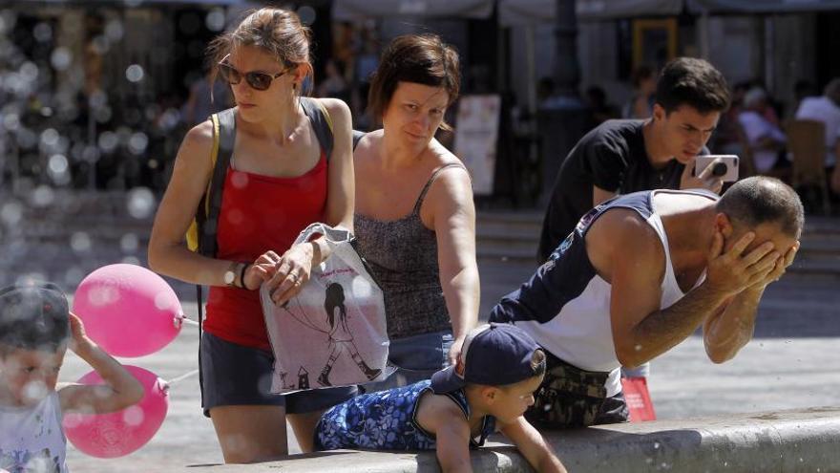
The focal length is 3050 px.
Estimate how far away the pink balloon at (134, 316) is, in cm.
900.8
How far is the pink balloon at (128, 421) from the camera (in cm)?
845.3
